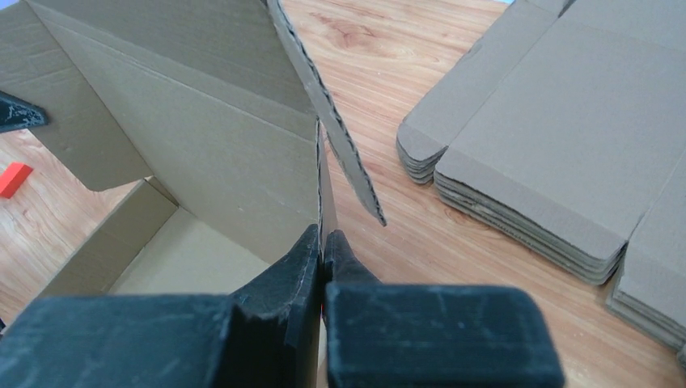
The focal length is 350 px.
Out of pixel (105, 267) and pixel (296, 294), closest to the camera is pixel (296, 294).
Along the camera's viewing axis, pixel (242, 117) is 17.5 centimeters out.
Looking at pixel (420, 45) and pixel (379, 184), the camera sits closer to pixel (379, 184).
